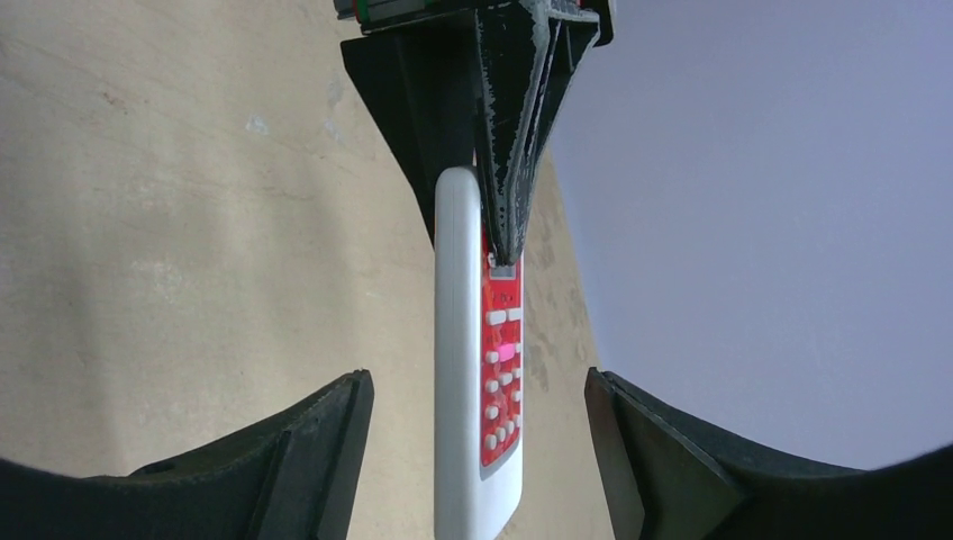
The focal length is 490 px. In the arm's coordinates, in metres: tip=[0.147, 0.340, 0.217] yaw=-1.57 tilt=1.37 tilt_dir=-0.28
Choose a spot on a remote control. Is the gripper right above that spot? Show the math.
Remote control: at (478, 295)
Going straight down, the gripper lands at: (436, 370)
Offset right in the picture: about 0.002 m
Offset up in the picture: about 0.024 m
Picture right, in the arm's axes = (cos(yaw), sin(yaw)) = (cos(-1.57), sin(-1.57)) = (0.001, -1.000)
Picture up, in the arm's axes = (-sin(yaw), cos(yaw)) = (1.000, 0.001)
Move = offset right * picture right + offset up * picture up = 0.002 * (0.001, -1.000) + 0.024 * (1.000, 0.001) = (0.024, -0.002) m
New position = tip + move = (0.147, 0.340) + (0.024, -0.002) = (0.171, 0.338) m
Length of the move = sqrt(0.024^2 + (-0.002)^2) = 0.024 m
Lined up (within 0.02 m)? 0.024 >= 0.02, so no
